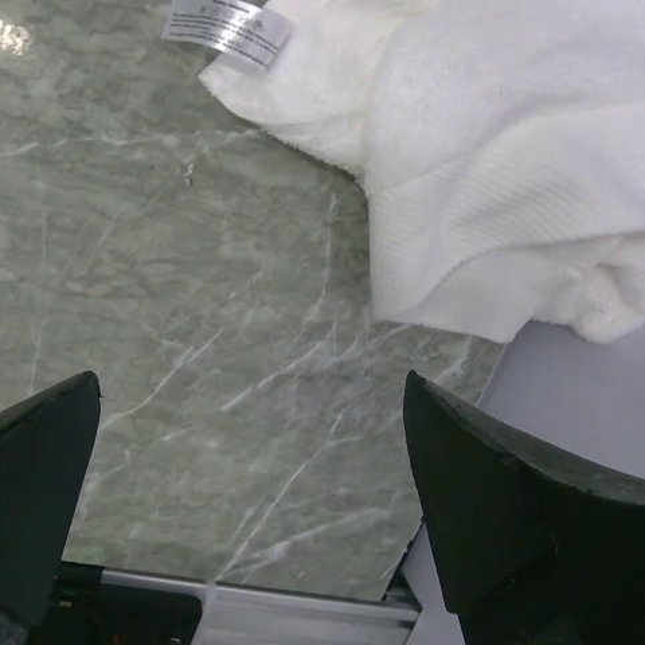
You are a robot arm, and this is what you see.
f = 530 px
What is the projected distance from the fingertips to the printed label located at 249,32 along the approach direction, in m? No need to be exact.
0.21

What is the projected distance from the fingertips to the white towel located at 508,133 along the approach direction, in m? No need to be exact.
0.18

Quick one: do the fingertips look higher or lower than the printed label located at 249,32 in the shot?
Lower.

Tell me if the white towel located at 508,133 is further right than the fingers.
Yes.

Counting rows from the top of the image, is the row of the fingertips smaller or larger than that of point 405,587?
Smaller.

